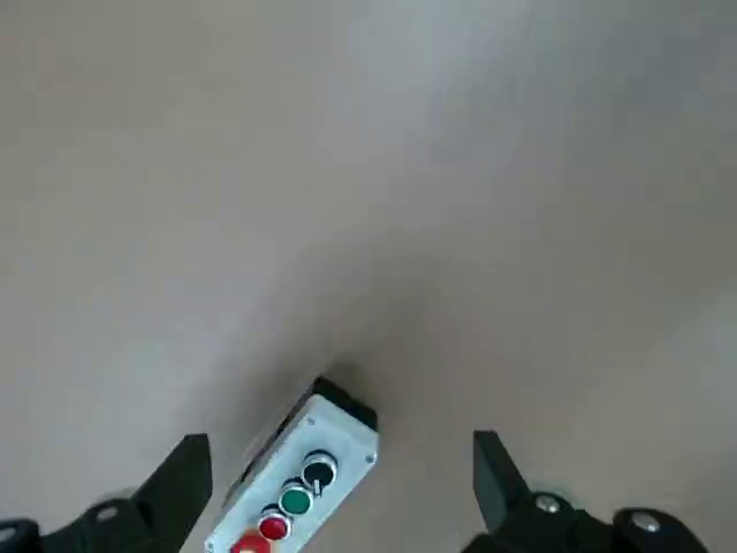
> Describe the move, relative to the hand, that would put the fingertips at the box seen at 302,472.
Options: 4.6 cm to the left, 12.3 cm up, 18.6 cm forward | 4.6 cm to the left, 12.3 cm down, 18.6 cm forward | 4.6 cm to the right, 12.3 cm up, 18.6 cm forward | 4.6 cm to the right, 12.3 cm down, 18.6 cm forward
4.6 cm to the left, 12.3 cm down, 18.6 cm forward
